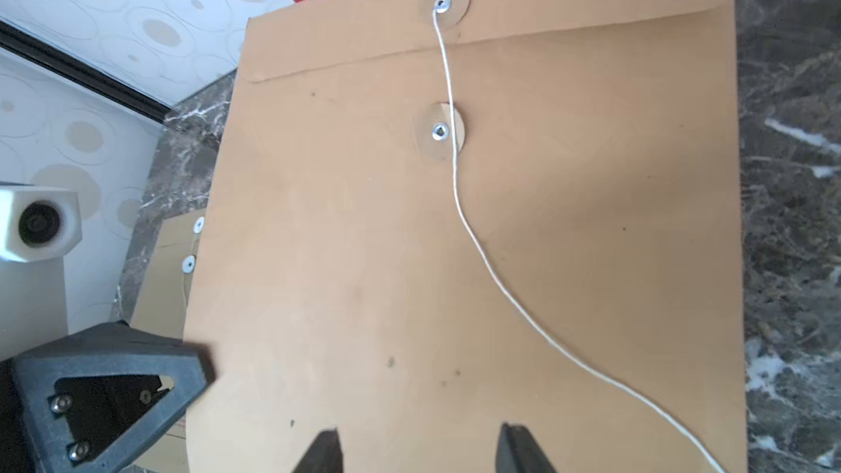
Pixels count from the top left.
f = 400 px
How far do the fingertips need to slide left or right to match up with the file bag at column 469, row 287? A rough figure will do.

Right 0.02 metres.

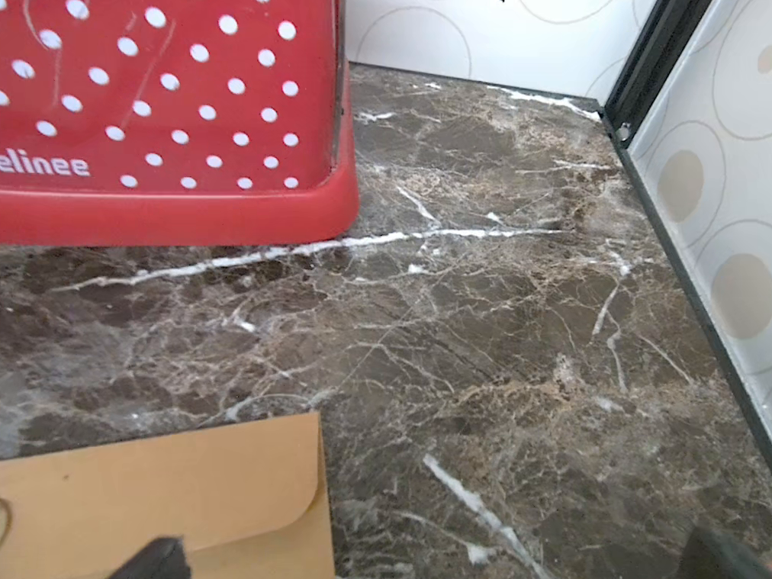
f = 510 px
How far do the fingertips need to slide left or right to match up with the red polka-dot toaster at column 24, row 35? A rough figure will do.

Left 0.15 metres.

